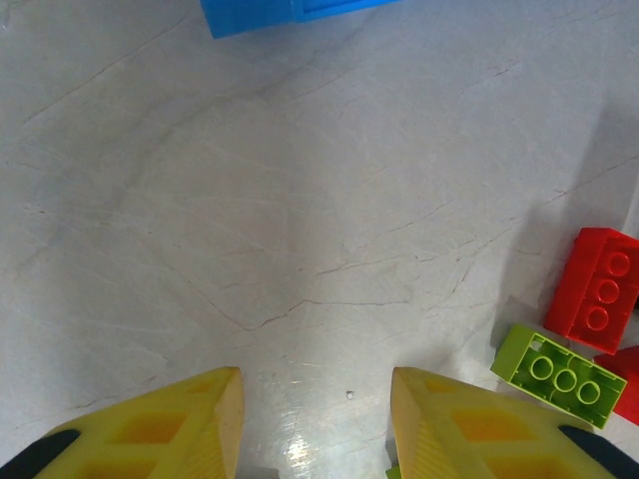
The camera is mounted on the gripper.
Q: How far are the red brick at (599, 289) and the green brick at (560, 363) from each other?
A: It comes to 1.8 inches.
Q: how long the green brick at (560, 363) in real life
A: I'd say 2.7 inches.
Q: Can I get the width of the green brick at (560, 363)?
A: Maybe 1.3 inches.
